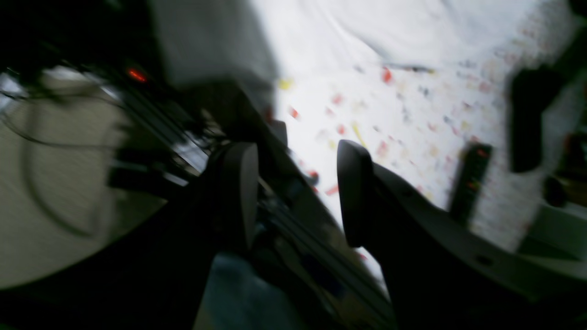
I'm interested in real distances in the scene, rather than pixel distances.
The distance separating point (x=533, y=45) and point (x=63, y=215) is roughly 104.4 cm.
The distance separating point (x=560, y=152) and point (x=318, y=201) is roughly 61.1 cm.
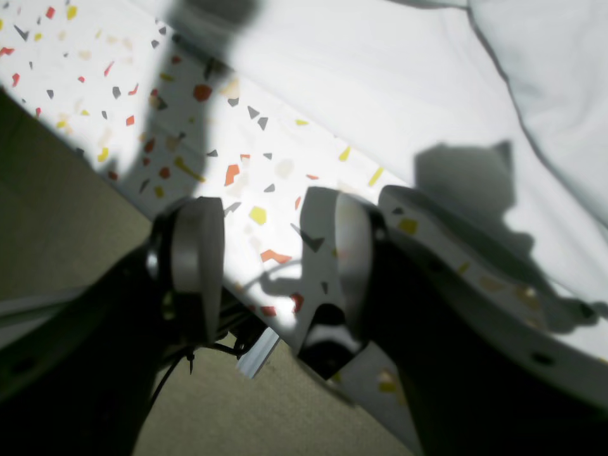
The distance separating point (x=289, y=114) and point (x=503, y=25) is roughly 12.6 cm.
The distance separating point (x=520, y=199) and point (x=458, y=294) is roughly 15.6 cm.
